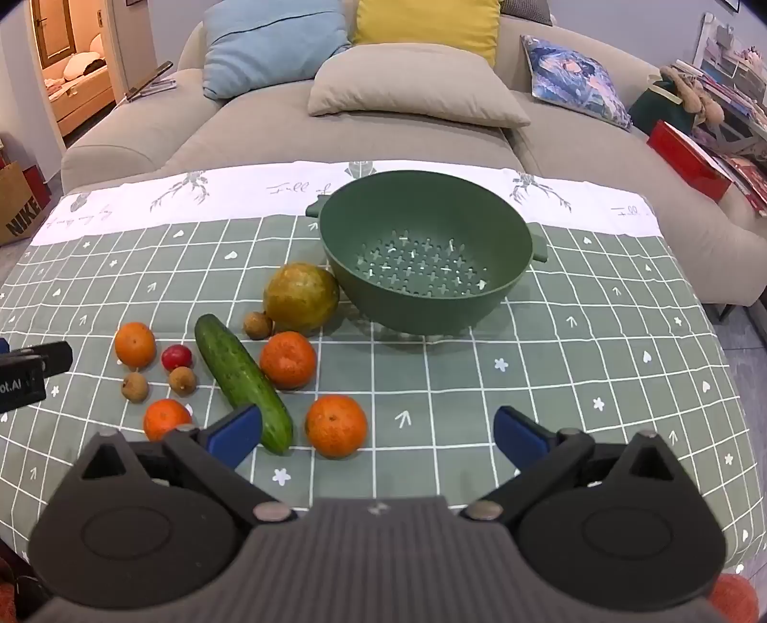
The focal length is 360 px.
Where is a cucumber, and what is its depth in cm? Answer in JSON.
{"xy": [243, 384], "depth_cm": 26.6}
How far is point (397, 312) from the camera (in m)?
0.281
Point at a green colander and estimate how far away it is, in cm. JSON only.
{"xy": [424, 249], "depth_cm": 41.6}
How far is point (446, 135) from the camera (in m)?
0.622
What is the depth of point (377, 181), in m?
0.374
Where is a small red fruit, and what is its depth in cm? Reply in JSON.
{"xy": [177, 355], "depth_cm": 29.6}
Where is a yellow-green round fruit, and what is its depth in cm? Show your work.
Position in the image: (302, 293)
Edges: (264, 292), (338, 302)
Size in pixels = sqrt((338 - 264)**2 + (302 - 292)**2) = 75 px
Actual size ~ 6.6 cm
Depth = focal length * actual size / size in pixels = 360 * 6.6 / 75 = 31.7 cm
